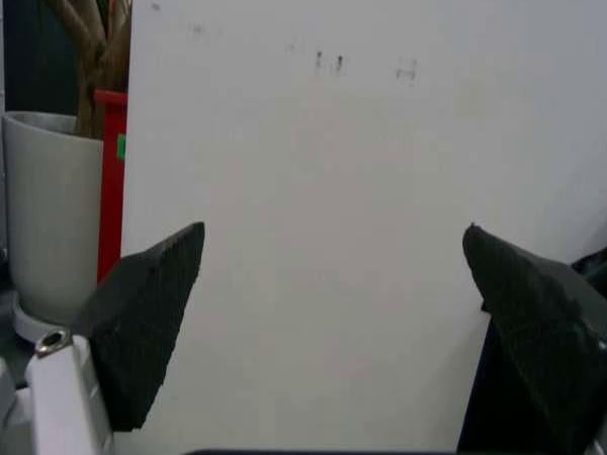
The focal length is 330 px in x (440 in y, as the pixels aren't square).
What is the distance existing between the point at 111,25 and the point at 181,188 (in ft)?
2.062

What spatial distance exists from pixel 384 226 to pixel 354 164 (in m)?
0.083

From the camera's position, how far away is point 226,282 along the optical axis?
21.28 inches

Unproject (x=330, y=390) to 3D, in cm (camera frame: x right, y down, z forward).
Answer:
(4.4, 20.1, 53.4)

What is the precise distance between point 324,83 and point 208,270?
288 millimetres

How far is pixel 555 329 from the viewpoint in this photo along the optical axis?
0.082 metres

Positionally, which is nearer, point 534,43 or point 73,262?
point 534,43

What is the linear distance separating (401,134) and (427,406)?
31.8 centimetres

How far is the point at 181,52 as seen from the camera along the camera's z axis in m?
0.504

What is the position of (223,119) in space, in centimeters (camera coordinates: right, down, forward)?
(-12.4, -12.5, 50.7)

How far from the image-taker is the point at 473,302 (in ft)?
1.560

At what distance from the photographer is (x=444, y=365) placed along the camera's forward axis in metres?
0.495

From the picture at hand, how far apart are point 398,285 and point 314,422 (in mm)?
225

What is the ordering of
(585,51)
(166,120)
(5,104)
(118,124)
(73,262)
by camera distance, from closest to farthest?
(585,51) → (166,120) → (118,124) → (73,262) → (5,104)

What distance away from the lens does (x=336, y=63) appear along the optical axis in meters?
0.469

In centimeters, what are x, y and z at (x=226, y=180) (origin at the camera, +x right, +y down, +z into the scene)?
(-12.2, -5.6, 51.8)

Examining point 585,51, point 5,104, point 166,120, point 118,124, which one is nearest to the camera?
point 585,51

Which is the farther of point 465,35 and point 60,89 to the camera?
point 60,89

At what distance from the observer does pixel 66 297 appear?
836 millimetres

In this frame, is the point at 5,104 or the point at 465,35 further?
the point at 5,104

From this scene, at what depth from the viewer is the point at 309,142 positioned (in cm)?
48.9

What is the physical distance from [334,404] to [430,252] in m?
0.242

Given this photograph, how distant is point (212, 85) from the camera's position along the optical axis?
503 millimetres
